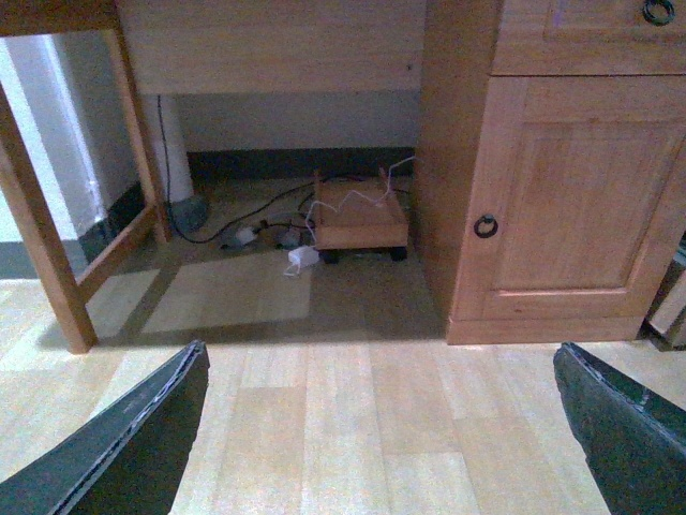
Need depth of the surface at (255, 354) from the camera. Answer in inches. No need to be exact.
35in

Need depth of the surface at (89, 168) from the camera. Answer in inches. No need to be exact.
42in

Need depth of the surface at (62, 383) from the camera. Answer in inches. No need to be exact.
32in

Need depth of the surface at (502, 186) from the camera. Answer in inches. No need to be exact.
29in

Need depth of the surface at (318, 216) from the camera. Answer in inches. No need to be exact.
49in

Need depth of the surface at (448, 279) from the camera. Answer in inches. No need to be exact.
35in

